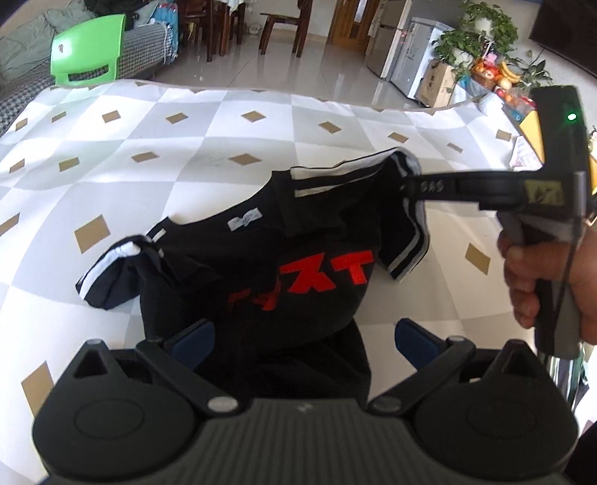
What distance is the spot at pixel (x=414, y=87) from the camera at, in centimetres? 173.2 centimetres
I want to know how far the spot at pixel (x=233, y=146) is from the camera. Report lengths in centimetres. 44.0 centimetres
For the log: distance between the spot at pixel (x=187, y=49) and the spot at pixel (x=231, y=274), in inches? 105.9 inches
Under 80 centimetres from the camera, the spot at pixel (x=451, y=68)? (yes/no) No
